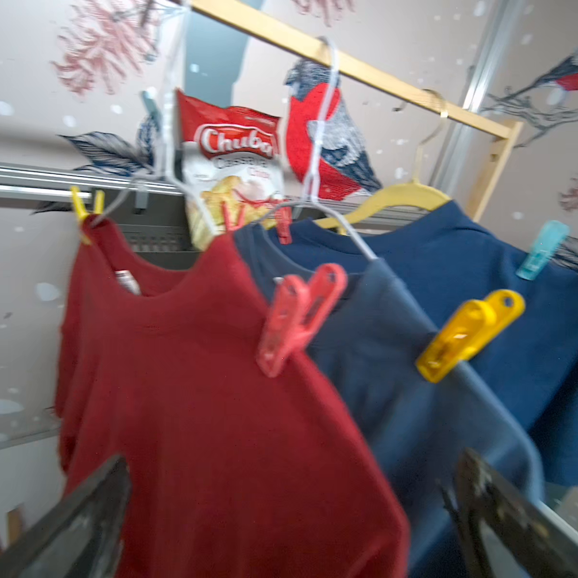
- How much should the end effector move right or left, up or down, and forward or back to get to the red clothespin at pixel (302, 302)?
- 0.6 cm to the right, then 2.8 cm up, then 4.2 cm forward
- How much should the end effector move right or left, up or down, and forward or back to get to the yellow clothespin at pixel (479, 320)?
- 8.1 cm to the right, then 1.3 cm up, then 5.3 cm forward
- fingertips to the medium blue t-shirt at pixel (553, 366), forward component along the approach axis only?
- about 18.8 cm
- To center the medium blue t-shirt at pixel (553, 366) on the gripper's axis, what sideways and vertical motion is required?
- 26.4 cm to the right, then 12.6 cm down
